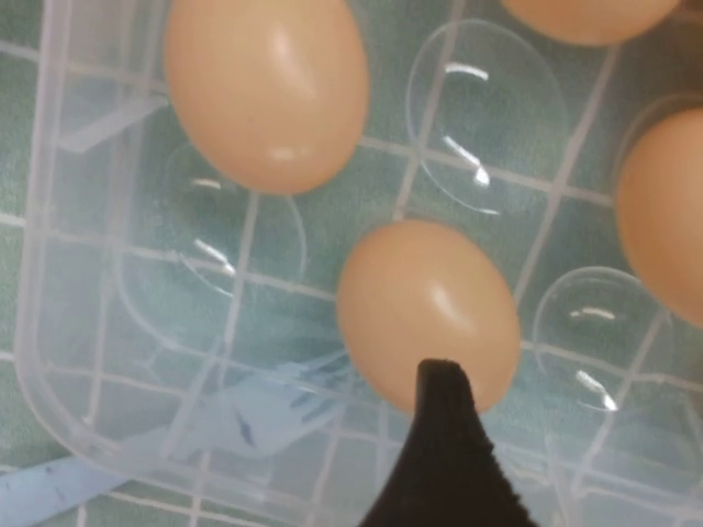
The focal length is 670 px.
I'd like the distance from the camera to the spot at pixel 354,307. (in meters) Maybe 0.16 m.
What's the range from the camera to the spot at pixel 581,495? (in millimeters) Roughly 220 mm from the viewpoint.
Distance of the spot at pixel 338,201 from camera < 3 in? no
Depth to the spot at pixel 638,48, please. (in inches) Its depth is about 6 in.
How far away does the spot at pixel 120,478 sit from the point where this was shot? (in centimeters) 23 cm, roughly.
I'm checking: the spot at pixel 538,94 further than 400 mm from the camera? no
